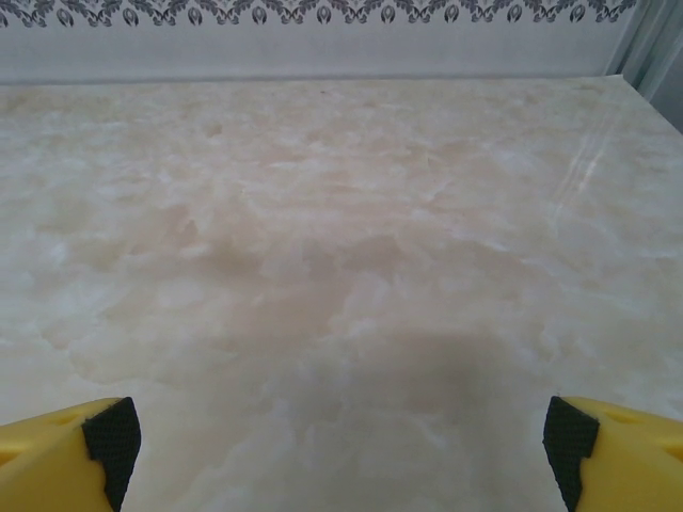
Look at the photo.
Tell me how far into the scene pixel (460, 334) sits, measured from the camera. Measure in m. 0.209 m.
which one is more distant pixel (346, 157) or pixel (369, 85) Pixel (369, 85).
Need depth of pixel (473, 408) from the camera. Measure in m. 0.184 m.
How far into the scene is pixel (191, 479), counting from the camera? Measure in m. 0.164 m.
